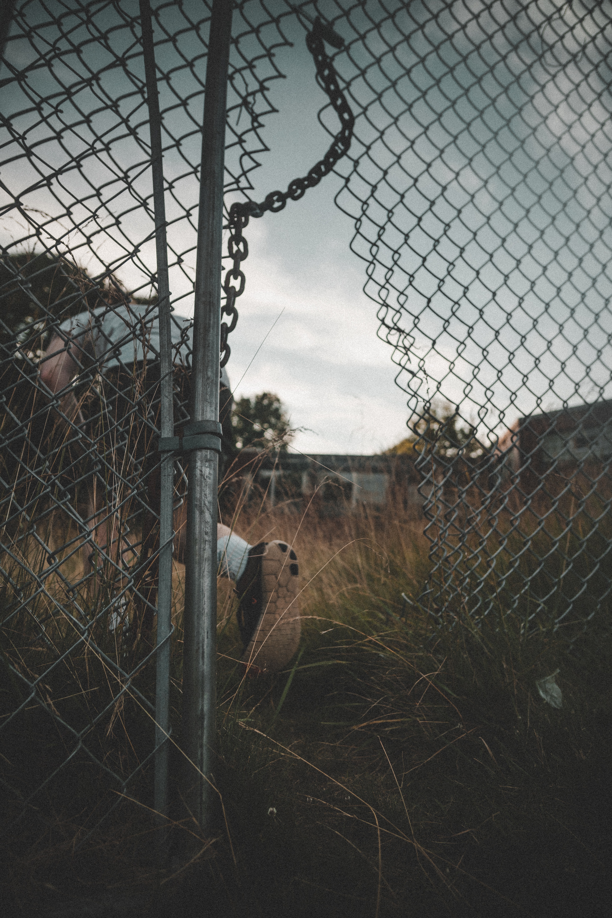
how big is the shoe sole lengthwise
[m] Return JSON.

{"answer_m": 0.29}

